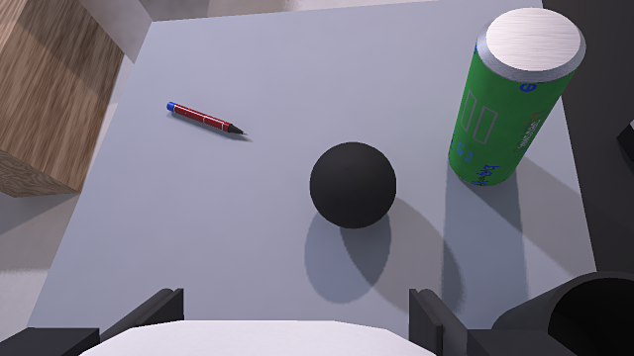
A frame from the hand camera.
Query: How long would a straight line from the can at (511, 90) to the spot at pixel (562, 323) be? Reply in plain English.
Result: That's roughly 16.4 cm.
Query: What's the camera depth reading for the pen at (203, 118)? Reply in plain English.
Result: Maybe 38.1 cm.
Query: What's the depth to the mug at (582, 314)? Reply in plain English.
Result: Maybe 23.2 cm.
Query: Compute the depth of the spot at pixel (244, 130) in camera coordinates. Reply in plain English.
Result: Somewhere near 37.6 cm.
Query: quick check: the can at (511, 90) or the ball at (353, 185) closer to cam? Reply in plain English.
Result: It looks like the can is nearer.
Query: Looking at this photo, what's the depth of the spot at pixel (168, 63)? Reply in plain English.
Result: It's 43.9 cm away.
